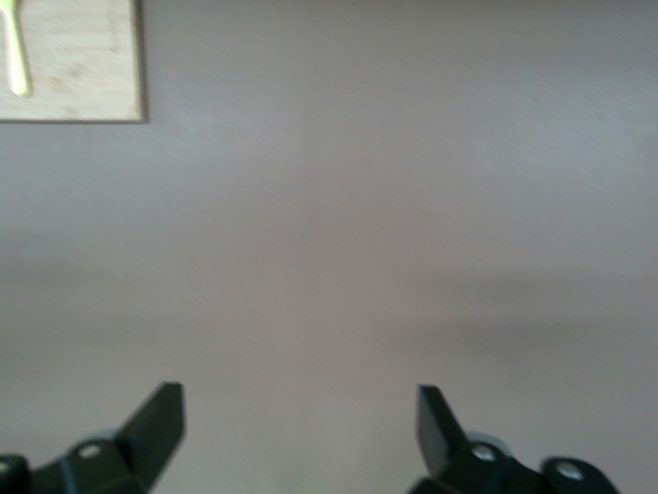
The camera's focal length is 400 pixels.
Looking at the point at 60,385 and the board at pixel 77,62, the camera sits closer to the board at pixel 77,62.
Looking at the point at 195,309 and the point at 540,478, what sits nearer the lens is the point at 540,478.
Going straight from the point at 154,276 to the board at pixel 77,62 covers 312 millimeters.
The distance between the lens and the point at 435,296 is 586 millimeters.
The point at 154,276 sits 598 millimeters from the camera.
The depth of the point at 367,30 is 529 millimeters.
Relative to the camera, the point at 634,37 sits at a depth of 519 millimeters.
